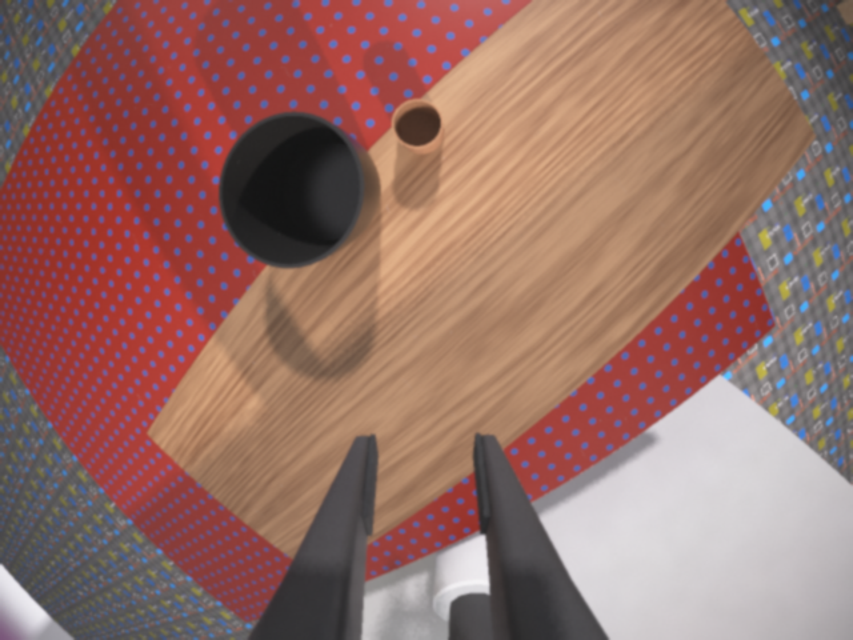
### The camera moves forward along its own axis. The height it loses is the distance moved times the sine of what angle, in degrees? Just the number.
74

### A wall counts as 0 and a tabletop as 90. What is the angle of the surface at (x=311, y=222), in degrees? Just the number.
90

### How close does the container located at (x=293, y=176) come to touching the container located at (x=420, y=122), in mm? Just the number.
20

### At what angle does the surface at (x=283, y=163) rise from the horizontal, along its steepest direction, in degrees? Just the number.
82

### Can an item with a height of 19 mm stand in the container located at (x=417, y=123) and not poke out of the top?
yes

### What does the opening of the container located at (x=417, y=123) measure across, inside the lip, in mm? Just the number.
30

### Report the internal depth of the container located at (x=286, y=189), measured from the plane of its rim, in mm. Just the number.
83

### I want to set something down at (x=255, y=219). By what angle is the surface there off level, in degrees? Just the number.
88

